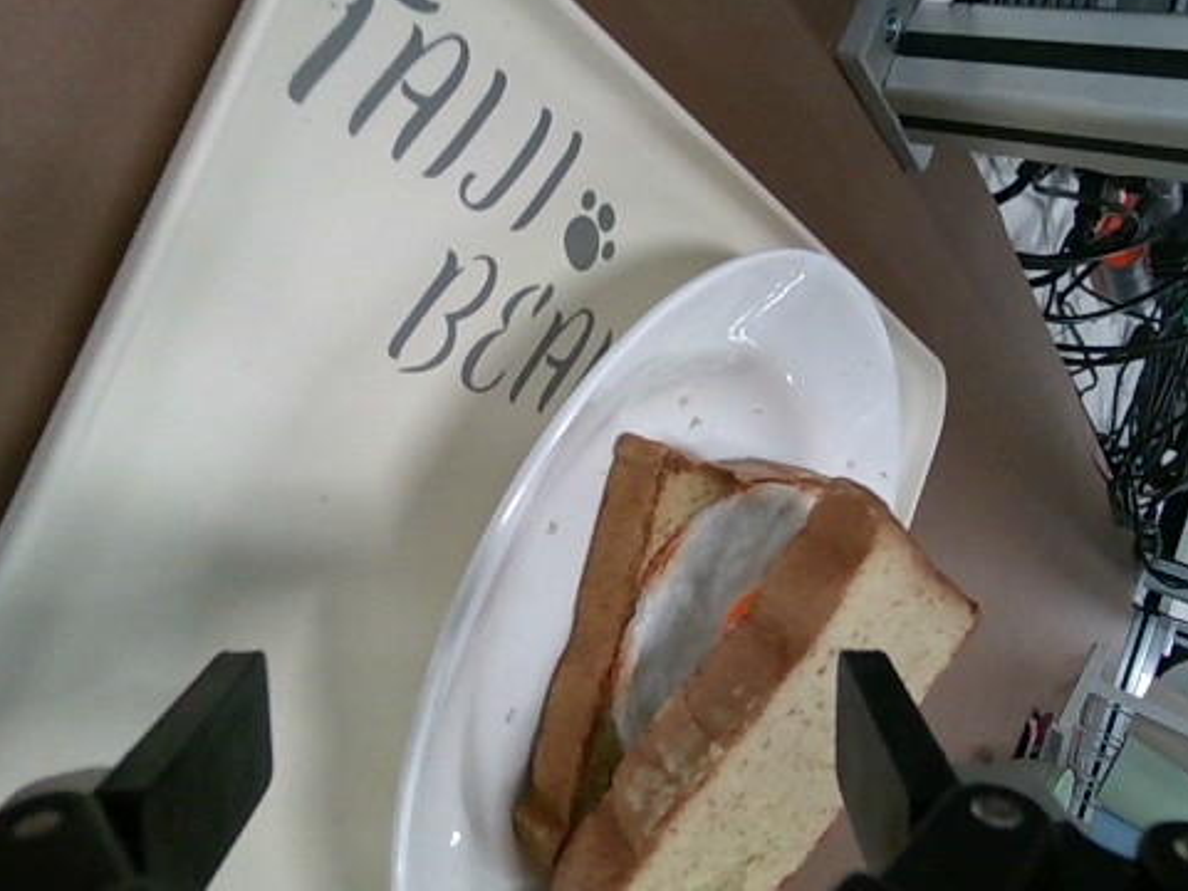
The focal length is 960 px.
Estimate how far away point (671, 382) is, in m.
0.281
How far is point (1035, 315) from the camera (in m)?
0.581
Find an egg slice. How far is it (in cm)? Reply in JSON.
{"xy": [704, 575], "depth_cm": 26.7}
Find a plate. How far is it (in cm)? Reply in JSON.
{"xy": [766, 360], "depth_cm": 30.1}
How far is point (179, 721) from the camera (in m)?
0.126
